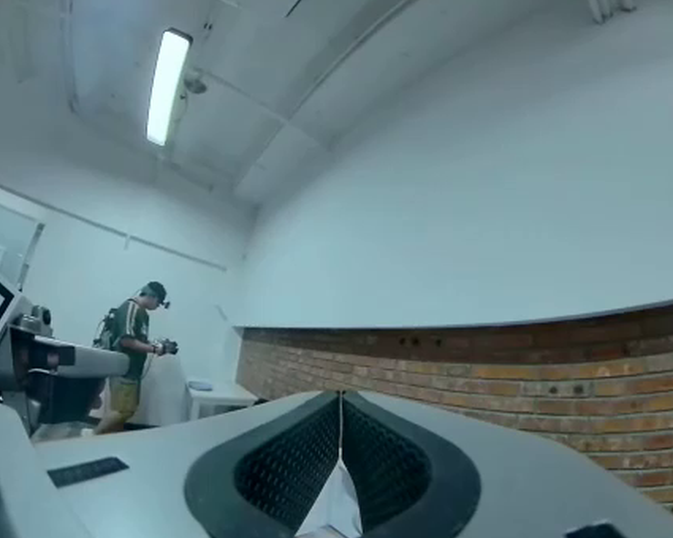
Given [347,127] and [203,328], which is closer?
[347,127]

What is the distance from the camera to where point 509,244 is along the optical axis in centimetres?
74.2

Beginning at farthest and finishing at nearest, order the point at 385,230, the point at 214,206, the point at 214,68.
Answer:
the point at 214,206, the point at 214,68, the point at 385,230

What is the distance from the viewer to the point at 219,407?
2.500m

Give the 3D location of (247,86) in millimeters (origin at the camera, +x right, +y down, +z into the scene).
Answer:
(-787, -1584, 1732)

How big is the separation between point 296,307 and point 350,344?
0.527 metres

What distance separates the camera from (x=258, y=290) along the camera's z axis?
2.385 metres

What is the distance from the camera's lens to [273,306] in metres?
2.025

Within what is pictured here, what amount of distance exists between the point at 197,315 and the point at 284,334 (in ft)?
4.383

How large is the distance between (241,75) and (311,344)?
2.265 meters

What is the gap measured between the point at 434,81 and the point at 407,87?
258 millimetres

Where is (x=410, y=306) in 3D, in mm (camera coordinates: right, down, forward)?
(323, 163, 1001)

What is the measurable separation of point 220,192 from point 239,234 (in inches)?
25.49

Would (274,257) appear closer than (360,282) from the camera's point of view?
No

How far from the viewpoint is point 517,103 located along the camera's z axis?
32.03 inches

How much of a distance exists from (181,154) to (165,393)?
2.790m

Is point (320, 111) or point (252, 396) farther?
point (252, 396)

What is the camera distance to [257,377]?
7.258 feet

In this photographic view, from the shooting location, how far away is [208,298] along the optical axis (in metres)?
2.738

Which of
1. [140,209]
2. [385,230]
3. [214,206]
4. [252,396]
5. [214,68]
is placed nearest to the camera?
[385,230]

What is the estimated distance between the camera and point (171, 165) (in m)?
2.640

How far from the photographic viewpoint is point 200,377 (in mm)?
2488

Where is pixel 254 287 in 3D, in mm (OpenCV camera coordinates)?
(-898, 197, 2543)
